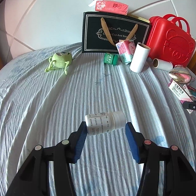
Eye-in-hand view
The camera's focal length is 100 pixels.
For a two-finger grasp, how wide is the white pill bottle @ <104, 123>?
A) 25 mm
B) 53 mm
A)

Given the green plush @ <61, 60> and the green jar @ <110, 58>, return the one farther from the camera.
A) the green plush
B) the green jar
B)

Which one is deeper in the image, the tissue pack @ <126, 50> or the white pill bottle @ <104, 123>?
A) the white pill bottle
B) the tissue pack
B)

